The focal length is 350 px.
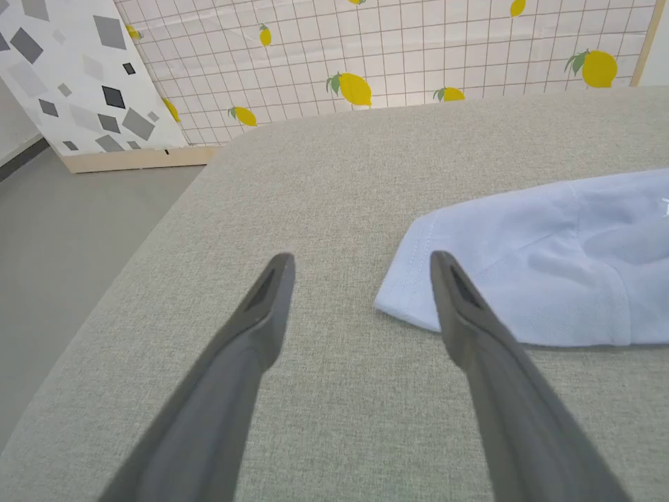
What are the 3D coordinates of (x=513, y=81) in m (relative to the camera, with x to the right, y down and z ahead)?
(0.444, -0.422, 0.813)

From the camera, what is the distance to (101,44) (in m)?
0.92

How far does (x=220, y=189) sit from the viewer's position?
0.37 metres

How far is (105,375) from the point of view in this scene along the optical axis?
0.774ft

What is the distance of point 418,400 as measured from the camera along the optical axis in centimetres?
17.8

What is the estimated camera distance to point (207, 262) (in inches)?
11.24

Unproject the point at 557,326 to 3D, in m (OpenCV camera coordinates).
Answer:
(0.120, 0.040, 0.180)

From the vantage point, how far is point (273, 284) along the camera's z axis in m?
0.09

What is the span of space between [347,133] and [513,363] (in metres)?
0.36

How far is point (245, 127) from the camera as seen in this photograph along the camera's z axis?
1.04 meters

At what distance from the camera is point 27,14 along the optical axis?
892 millimetres

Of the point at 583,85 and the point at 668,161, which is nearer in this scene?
the point at 668,161

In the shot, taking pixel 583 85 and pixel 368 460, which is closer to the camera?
pixel 368 460

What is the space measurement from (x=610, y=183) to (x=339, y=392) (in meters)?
0.22

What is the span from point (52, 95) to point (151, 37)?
45.0 centimetres

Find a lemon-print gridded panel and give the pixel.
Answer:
(427, 46)

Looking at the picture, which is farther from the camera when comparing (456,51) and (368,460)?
(456,51)

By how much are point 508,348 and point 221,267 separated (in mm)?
241
